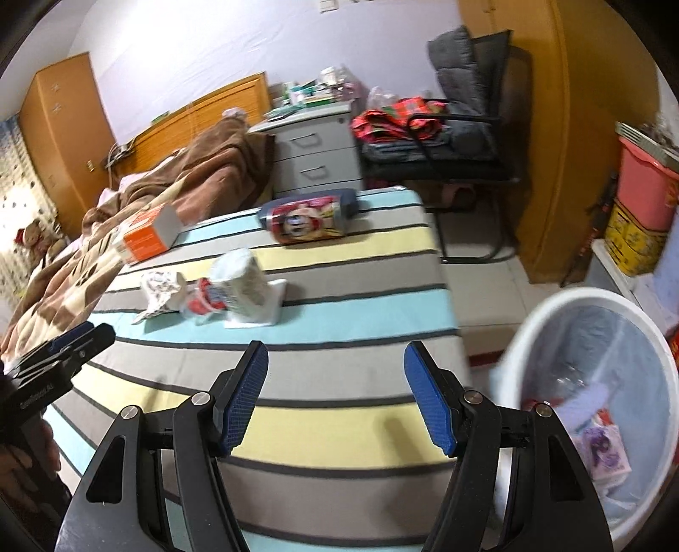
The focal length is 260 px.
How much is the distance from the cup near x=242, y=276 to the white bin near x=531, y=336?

23.9 cm

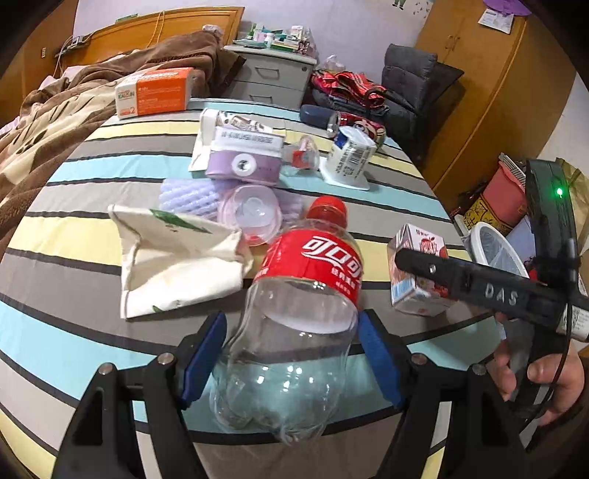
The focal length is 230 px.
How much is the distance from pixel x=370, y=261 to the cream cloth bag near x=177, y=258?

15.3 cm

